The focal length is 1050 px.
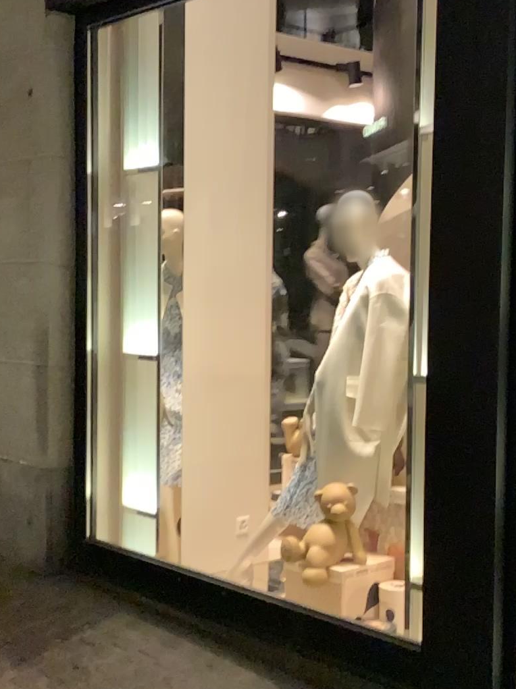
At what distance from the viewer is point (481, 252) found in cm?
290

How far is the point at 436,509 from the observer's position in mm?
2936

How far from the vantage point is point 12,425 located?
4.42m

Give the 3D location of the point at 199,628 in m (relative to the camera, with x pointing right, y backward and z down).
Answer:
(-0.21, -3.89, 1.05)

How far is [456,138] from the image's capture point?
289cm

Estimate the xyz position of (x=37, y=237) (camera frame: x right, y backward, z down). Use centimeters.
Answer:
(-94, -444, -45)

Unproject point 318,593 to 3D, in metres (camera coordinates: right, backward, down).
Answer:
(0.23, -3.96, 0.94)

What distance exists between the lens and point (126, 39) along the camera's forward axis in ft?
15.1

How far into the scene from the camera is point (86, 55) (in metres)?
4.56

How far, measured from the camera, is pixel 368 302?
13.5 ft

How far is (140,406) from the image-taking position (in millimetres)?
4816

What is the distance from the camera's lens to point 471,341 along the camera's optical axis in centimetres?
290
